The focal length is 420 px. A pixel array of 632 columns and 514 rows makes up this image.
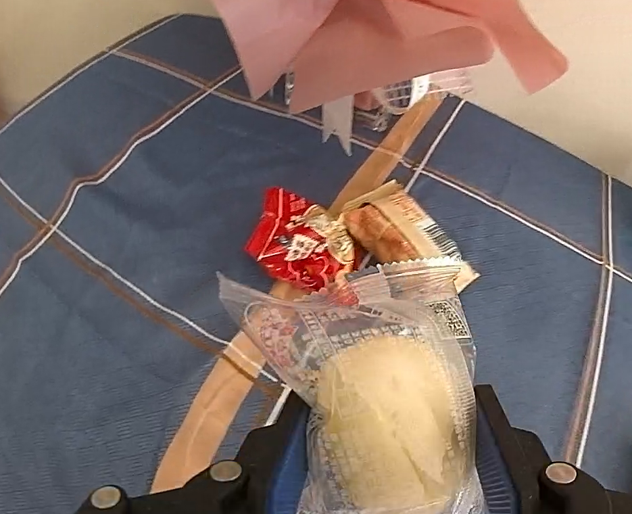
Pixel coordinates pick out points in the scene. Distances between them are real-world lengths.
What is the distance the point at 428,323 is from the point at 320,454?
0.045 m

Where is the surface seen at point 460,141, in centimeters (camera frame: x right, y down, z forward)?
(14.3, -12.0, 39.2)

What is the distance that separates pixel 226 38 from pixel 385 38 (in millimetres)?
326

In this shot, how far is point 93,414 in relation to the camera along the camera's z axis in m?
0.215

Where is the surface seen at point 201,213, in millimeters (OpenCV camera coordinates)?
(-88, -34, 310)

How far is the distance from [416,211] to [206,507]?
0.245 metres

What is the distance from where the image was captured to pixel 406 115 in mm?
407

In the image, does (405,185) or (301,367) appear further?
(405,185)

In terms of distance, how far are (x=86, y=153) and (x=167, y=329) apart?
211 mm

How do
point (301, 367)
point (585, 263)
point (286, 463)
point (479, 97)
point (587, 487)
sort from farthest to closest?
point (479, 97) → point (585, 263) → point (301, 367) → point (286, 463) → point (587, 487)

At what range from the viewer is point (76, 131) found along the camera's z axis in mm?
362

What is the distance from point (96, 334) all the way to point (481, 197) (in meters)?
0.324

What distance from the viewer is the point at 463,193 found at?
345 mm

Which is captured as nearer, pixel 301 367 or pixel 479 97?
pixel 301 367

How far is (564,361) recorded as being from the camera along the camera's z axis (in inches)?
10.14

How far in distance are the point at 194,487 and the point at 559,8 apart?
0.473 meters

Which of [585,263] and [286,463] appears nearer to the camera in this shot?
[286,463]

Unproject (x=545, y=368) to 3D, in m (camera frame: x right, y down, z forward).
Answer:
(0.162, 0.079, 0.255)

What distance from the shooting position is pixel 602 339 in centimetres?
26.9

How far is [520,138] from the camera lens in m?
0.413

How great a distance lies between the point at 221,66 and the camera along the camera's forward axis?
0.439 m

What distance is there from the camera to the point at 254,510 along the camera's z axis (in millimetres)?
67

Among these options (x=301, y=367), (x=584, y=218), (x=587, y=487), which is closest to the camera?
(x=587, y=487)
